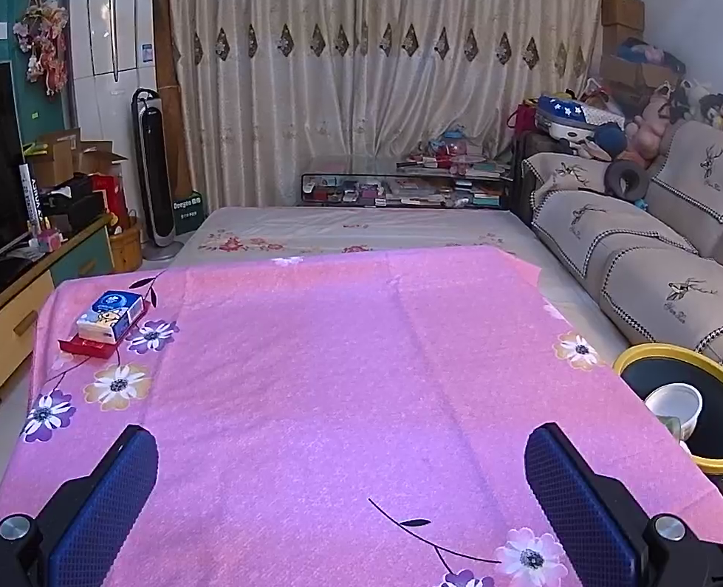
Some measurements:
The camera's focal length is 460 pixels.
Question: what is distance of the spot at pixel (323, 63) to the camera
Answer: Estimated at 262.5 cm.

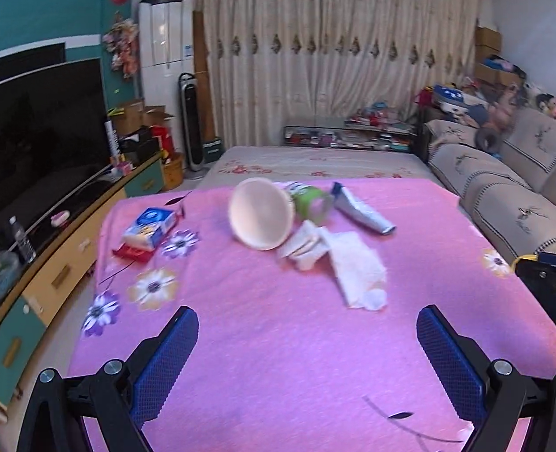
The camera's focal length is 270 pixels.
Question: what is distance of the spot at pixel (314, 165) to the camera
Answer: Estimated at 202.0 cm.

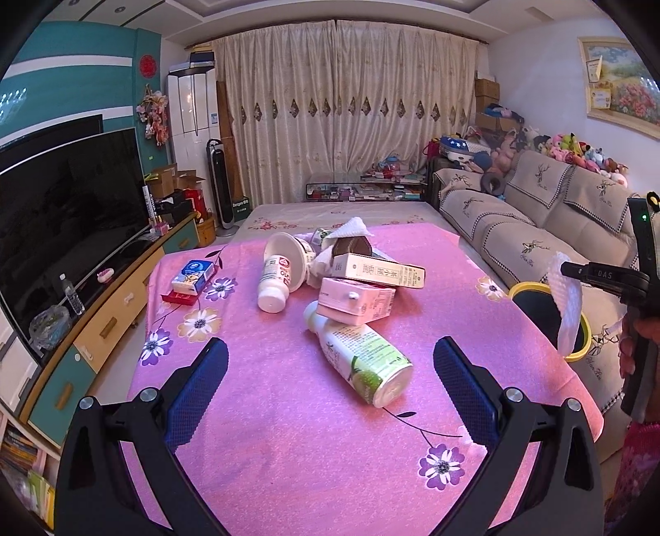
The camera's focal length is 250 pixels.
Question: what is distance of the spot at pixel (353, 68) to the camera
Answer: Estimated at 205.3 cm.

